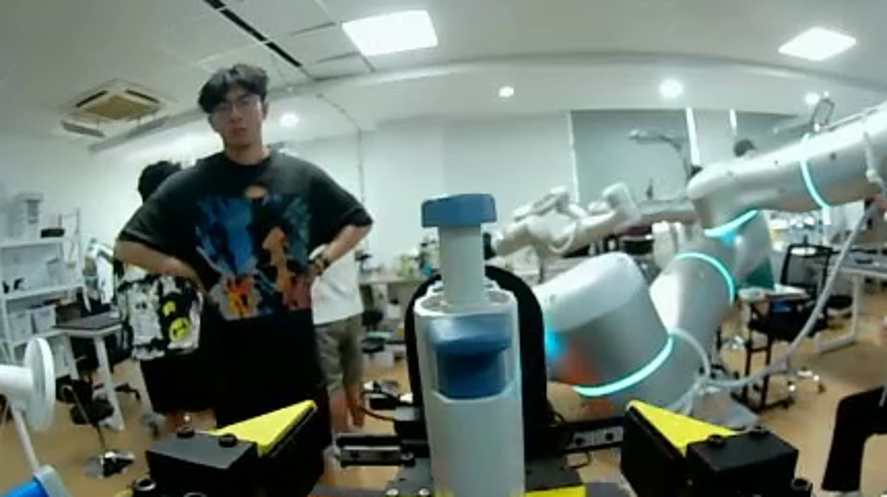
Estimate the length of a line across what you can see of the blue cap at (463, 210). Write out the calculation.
Actual size ≈ 1.7 cm
Edge pixels: (421, 210), (494, 210)
Size in pixels = 494 - 421 = 73 px
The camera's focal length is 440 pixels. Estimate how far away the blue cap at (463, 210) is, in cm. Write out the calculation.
Depth = focal length · actual size / size in pixels = 440 · 1.7 / 73 = 10.2 cm
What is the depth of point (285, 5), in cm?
222.1
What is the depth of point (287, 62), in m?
3.098
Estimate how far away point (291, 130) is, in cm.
480.7
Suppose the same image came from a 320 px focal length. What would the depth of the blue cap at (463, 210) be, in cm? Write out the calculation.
Depth = focal length · actual size / size in pixels = 320 · 1.7 / 73 = 7.5 cm
